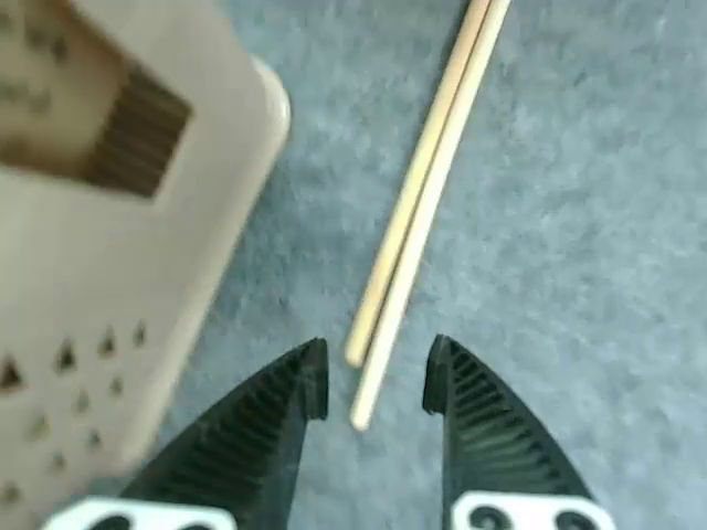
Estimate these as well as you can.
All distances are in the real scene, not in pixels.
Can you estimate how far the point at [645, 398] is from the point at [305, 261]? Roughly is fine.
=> About 12 centimetres apart.
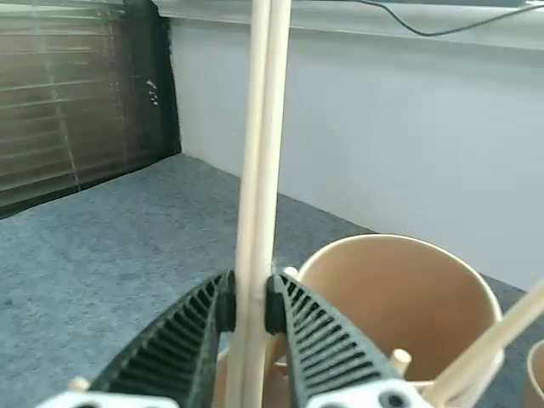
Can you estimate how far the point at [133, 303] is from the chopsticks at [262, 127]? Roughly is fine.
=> About 34 centimetres apart.
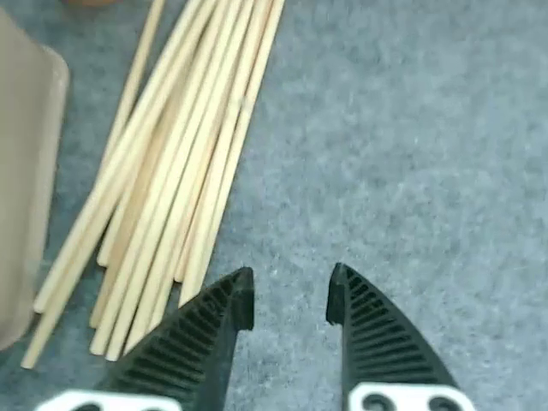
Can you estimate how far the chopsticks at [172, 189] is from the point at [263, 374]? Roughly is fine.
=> About 9 centimetres apart.
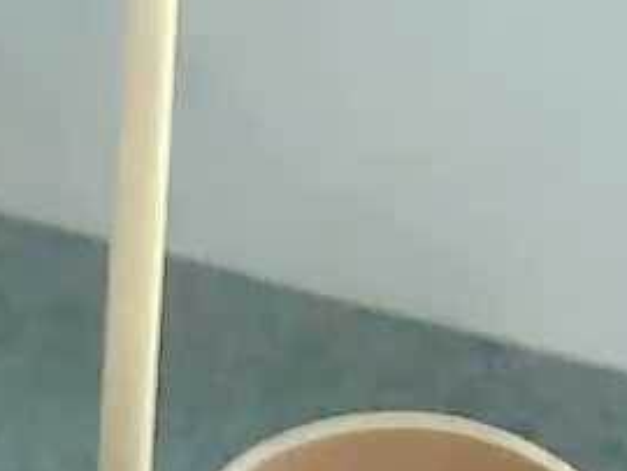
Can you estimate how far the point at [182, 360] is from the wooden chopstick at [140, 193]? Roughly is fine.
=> About 41 centimetres apart.
